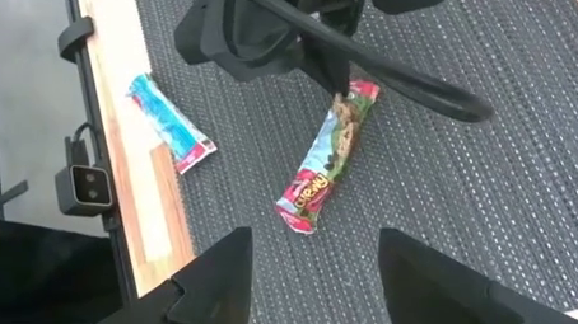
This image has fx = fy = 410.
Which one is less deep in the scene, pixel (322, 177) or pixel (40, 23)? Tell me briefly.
Pixel (322, 177) is the nearer one.
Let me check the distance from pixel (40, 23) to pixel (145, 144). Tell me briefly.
It comes to 79.7 inches.
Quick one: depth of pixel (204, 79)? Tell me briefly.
Looks like 16.6 inches.
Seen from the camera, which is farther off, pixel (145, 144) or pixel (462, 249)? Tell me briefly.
That's pixel (145, 144).
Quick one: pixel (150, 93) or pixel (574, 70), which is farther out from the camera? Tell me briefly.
Pixel (150, 93) is farther.
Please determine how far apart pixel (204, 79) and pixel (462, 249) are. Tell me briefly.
Estimated: 11.2 inches.
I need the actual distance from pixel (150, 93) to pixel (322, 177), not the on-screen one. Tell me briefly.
Close to 8.4 inches.
